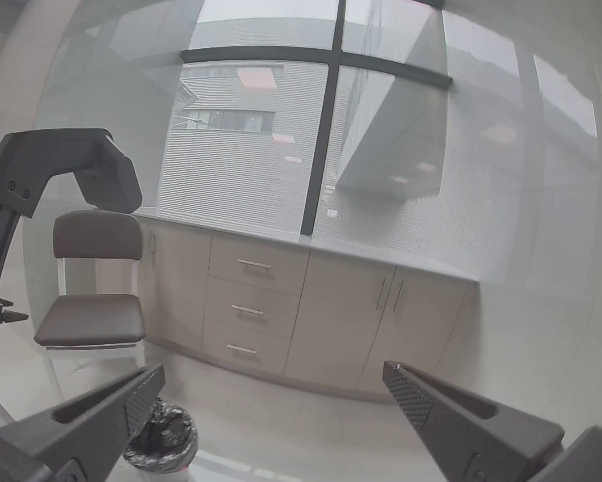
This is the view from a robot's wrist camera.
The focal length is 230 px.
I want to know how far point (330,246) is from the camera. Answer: 1064 mm
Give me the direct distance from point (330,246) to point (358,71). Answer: 1188 mm
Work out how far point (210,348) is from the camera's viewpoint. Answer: 1076 mm
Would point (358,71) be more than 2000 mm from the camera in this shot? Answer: nope
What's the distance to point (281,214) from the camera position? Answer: 1488 mm
